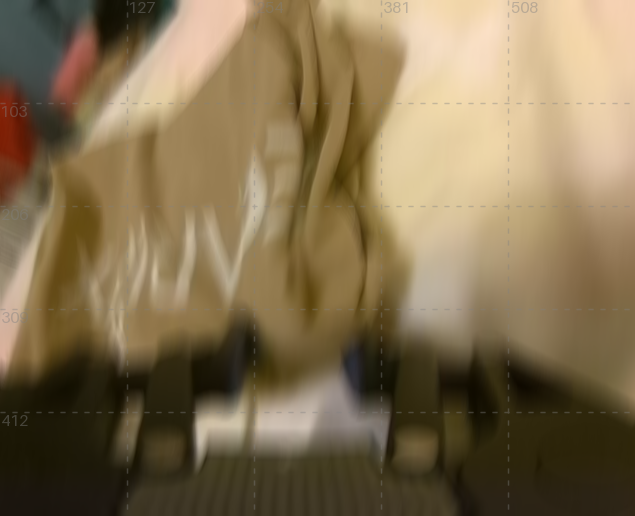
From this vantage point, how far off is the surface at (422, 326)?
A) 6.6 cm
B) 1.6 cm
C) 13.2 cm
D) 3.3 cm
C
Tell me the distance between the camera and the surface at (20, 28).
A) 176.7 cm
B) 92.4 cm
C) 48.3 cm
B
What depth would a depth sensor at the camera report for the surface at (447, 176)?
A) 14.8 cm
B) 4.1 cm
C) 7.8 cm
A
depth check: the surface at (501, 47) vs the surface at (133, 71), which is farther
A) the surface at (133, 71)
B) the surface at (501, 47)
A
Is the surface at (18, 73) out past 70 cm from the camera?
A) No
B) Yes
B
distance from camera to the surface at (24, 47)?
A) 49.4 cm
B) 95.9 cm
B
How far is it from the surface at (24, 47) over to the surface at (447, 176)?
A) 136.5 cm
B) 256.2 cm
A
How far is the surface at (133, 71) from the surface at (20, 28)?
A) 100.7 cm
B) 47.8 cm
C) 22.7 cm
A
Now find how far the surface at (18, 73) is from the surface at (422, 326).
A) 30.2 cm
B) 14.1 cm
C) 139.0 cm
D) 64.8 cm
C
